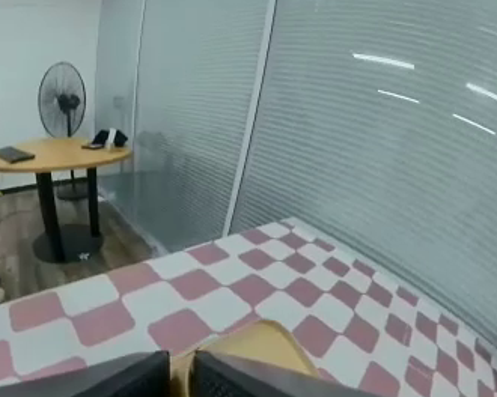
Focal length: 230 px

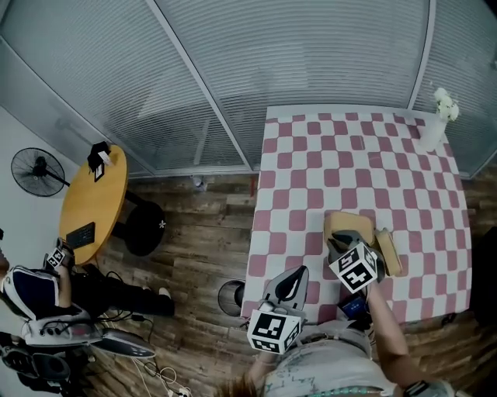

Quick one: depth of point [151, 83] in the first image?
The depth is 134.1 centimeters.
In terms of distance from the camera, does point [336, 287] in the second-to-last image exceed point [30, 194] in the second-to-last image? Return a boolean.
False
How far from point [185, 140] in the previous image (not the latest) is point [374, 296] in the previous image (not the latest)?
My estimate is 107.6 centimeters.
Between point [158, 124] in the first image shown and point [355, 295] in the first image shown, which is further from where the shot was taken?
I think point [158, 124] in the first image shown.
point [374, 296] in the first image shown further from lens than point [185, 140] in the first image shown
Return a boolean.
False
